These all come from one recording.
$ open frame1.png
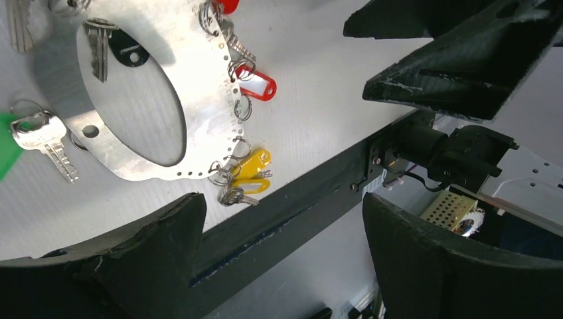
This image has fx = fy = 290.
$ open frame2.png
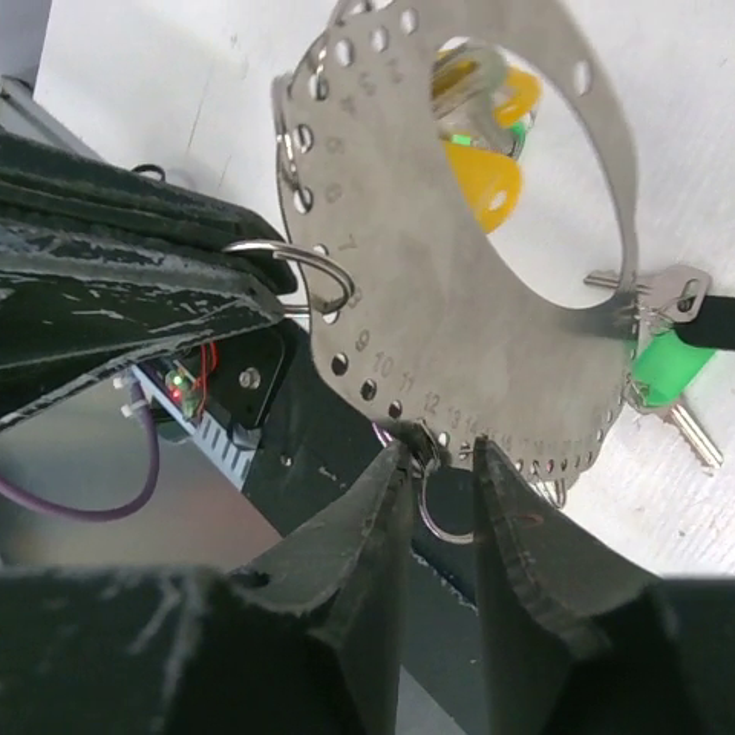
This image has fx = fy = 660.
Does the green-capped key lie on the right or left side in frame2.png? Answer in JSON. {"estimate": "right"}
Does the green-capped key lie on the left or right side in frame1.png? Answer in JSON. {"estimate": "left"}
